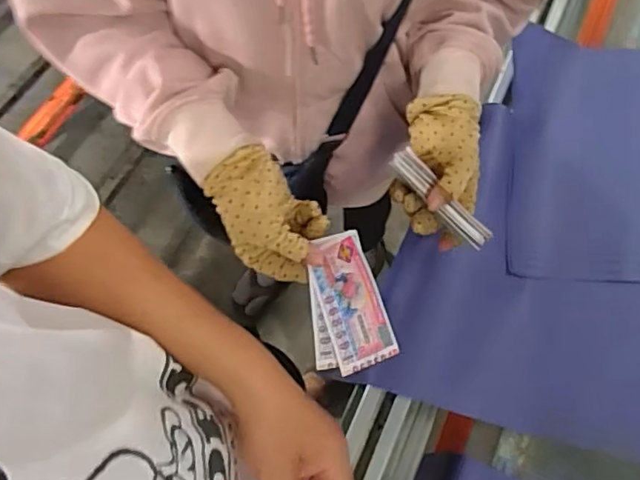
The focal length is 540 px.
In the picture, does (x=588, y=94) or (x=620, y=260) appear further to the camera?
(x=588, y=94)

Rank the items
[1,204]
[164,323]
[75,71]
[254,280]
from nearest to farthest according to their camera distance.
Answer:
1. [1,204]
2. [164,323]
3. [75,71]
4. [254,280]

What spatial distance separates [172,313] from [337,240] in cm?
16.4

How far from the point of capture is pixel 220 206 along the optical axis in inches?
20.43

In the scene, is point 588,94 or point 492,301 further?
point 588,94

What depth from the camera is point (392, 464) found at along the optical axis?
579 millimetres

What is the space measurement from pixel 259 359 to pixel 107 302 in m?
0.116

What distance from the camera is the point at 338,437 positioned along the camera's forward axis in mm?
438

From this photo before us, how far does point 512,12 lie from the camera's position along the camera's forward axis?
1.994 ft

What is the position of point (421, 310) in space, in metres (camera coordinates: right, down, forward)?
(0.125, 0.085, 0.647)

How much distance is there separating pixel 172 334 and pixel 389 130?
41.0 centimetres

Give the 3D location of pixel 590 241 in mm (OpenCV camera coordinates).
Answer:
(358, 4, 666)

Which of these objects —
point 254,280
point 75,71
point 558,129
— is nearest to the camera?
point 75,71

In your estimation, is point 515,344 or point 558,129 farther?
point 558,129

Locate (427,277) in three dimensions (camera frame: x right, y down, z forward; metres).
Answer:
(0.135, 0.047, 0.662)

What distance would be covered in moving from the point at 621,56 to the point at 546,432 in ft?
1.931

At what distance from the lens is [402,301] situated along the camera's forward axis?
0.652 metres

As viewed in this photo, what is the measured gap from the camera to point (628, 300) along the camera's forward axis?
0.628 meters

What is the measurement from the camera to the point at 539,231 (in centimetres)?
67.1

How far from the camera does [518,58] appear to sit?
742 millimetres

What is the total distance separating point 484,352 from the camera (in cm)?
62.3

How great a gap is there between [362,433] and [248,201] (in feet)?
0.932

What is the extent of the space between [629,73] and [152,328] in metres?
0.757
